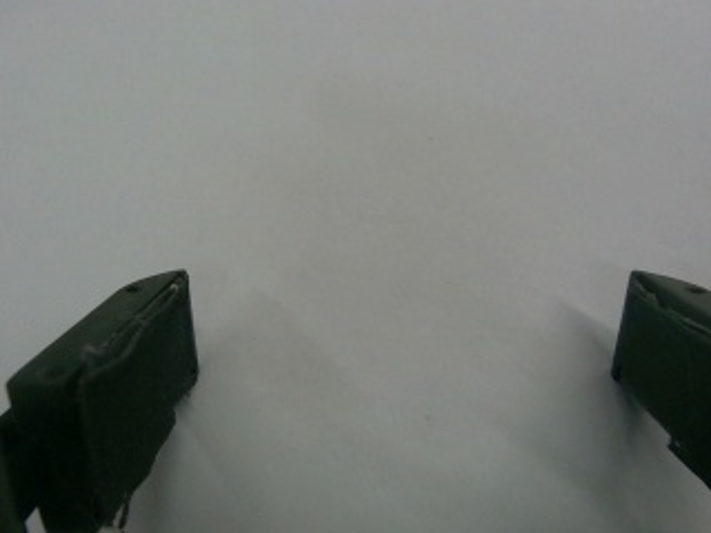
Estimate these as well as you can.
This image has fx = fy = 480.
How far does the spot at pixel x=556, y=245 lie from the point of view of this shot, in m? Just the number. 0.113
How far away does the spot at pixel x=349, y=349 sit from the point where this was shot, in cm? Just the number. 10.2
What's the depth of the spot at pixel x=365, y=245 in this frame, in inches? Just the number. 4.5
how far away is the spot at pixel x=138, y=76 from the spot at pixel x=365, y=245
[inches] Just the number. 3.5
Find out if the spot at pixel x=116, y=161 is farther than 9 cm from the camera yes
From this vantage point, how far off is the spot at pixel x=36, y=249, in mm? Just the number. 116
